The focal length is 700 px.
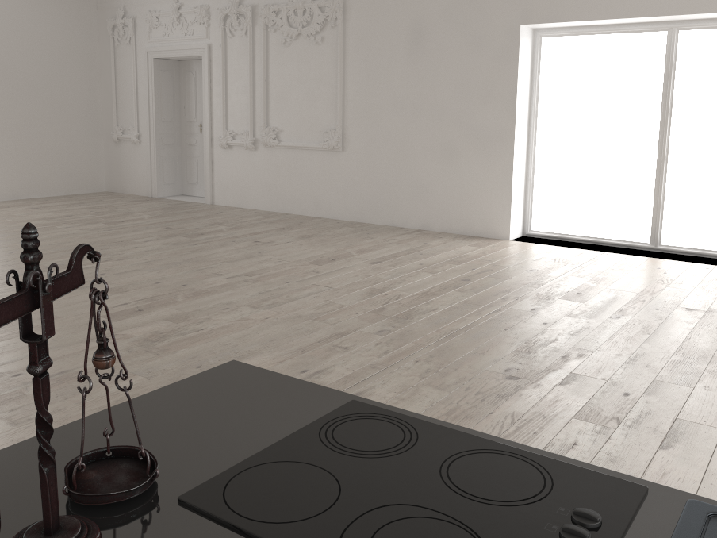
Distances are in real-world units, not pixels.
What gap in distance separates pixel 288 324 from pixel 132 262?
2.71 meters

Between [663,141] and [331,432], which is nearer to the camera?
[331,432]

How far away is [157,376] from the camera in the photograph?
411cm

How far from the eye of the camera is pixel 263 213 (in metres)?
10.6

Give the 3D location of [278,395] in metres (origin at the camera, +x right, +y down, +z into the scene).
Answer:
(-0.18, 0.29, 1.61)

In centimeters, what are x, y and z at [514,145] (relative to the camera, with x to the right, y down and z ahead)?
(189, -150, 845)

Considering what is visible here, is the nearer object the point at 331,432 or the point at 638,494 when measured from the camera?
the point at 638,494

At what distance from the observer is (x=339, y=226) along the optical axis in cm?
956

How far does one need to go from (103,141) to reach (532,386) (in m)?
11.1

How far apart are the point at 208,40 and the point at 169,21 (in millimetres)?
968

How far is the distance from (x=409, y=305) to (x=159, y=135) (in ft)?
26.4

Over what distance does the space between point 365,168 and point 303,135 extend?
120 cm

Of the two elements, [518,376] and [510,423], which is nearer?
[510,423]

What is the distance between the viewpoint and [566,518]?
3.74 ft

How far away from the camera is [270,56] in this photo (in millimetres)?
10378

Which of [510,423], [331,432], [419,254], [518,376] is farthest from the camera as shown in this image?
[419,254]

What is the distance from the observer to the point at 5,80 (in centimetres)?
1132

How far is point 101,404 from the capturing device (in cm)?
372

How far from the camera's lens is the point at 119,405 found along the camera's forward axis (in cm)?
155

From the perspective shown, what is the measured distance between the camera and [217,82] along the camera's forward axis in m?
11.1

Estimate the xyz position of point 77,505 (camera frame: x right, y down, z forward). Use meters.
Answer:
(-0.46, 0.38, 1.17)

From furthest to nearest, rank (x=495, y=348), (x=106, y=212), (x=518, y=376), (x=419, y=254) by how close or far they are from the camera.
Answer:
(x=106, y=212)
(x=419, y=254)
(x=495, y=348)
(x=518, y=376)

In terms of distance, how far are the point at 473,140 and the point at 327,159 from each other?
7.64 ft
